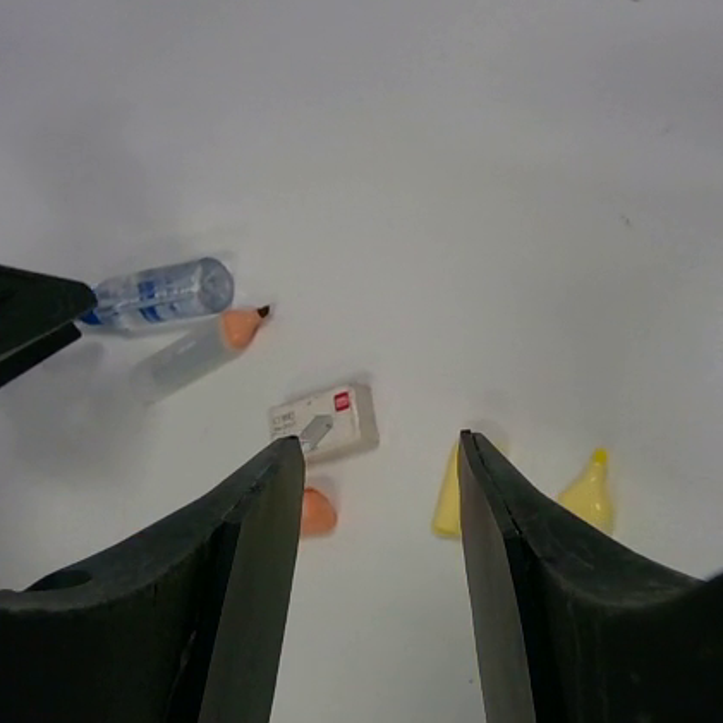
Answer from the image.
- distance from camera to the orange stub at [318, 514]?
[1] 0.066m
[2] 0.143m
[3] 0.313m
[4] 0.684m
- 3
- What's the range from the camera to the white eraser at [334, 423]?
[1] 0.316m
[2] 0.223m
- 1
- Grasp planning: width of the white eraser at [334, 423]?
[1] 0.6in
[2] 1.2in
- 2
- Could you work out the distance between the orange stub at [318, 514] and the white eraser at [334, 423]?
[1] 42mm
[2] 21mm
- 1
